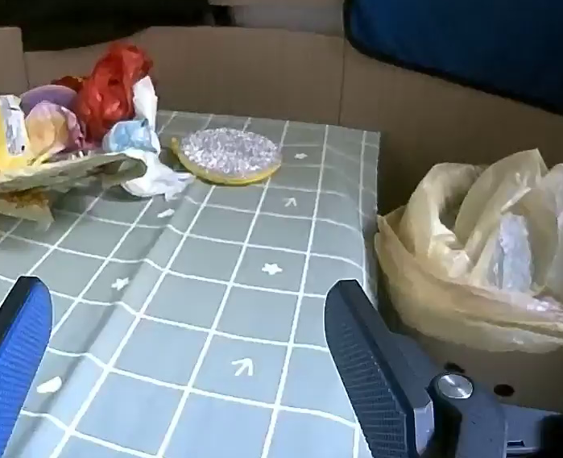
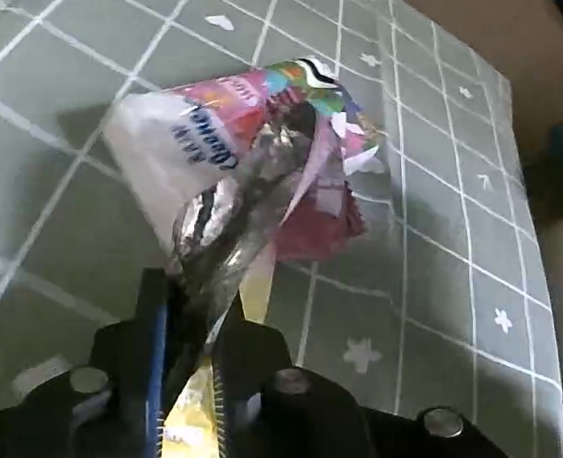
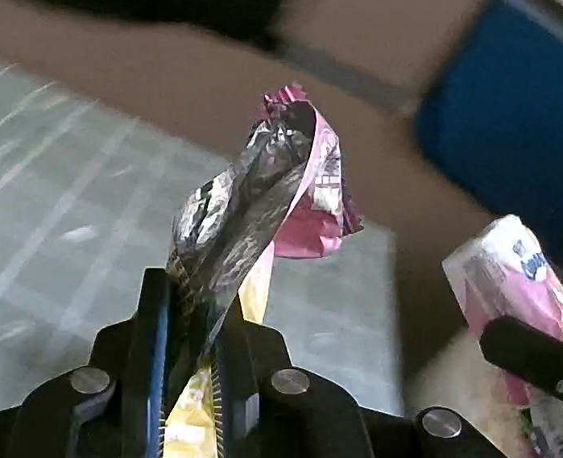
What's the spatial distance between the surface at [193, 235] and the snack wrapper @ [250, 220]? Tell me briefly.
approx 1.5 cm
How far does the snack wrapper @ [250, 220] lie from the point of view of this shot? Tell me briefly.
Estimated at 10.7 cm.
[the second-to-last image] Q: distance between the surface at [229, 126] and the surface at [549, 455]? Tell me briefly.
Estimated: 22.3 cm.
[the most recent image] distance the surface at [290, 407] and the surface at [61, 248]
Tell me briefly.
Around 25.8 cm, point to point.
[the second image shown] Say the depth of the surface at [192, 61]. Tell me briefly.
Maybe 20.9 cm.
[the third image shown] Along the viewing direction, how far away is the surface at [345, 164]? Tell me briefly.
49.7 cm from the camera.
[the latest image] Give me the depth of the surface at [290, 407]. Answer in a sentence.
The camera is 8.3 cm from the surface at [290, 407].
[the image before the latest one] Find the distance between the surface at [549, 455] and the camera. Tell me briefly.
20.6 cm or so.
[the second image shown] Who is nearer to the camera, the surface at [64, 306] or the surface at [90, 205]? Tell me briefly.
The surface at [64, 306].
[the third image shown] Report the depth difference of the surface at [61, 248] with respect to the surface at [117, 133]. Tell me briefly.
-13.6 cm, approximately.
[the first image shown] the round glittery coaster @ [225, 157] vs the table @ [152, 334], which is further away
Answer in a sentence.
The round glittery coaster lies farther out.
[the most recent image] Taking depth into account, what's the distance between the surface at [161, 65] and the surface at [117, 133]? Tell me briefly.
About 7.8 cm, straight-line.
